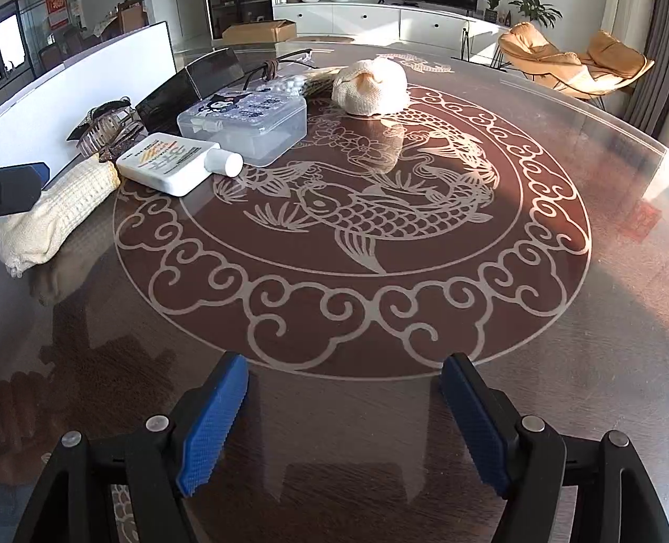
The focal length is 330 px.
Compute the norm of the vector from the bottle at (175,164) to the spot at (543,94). Approx. 481 mm
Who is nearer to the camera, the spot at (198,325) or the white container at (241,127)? The spot at (198,325)
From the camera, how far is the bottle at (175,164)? Approx. 192 mm
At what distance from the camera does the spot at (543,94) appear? Approx. 351 mm
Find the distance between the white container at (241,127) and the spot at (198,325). Approx. 130 mm
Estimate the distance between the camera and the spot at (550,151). Approx. 239 mm
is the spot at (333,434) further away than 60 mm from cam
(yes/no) Yes
